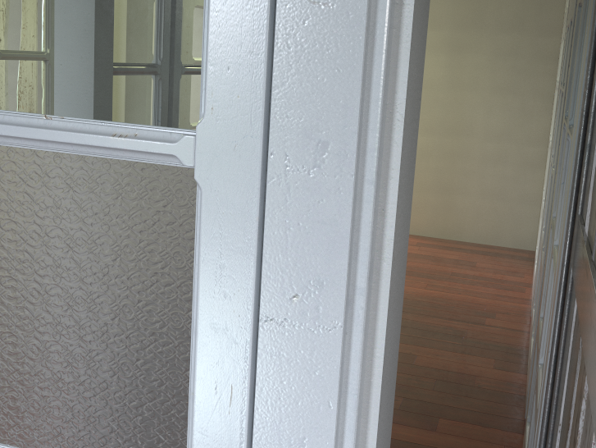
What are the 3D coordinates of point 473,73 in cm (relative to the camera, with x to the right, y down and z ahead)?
(167, -143, 678)

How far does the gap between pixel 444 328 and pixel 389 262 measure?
164 inches

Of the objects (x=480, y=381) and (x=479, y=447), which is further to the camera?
(x=480, y=381)

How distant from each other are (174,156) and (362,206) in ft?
0.72

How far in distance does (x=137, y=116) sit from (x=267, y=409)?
354 millimetres

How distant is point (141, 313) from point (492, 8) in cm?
643

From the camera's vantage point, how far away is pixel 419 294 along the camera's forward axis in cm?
543

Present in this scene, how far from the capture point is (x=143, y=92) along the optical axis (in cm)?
81

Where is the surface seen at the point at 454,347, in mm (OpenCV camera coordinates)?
(967, 760, 4479)

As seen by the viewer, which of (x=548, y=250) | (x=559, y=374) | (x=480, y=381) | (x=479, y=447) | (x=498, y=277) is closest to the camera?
(x=559, y=374)

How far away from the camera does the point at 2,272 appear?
922 mm

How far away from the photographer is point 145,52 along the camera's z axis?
80cm

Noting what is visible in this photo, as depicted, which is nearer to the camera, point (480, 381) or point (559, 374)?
point (559, 374)

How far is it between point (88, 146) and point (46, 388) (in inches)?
12.5

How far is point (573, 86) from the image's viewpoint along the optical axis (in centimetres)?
234

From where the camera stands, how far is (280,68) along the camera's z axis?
2.38 feet

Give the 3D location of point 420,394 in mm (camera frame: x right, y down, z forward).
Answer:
(647, 891, 3837)

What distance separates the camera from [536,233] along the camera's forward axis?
688 cm

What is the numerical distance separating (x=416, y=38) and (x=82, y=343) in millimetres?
536

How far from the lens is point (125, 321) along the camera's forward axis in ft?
2.88

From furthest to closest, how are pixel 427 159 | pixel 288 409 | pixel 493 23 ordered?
pixel 427 159 > pixel 493 23 > pixel 288 409

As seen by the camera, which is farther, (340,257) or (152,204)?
(152,204)

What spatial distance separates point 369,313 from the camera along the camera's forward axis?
0.78m
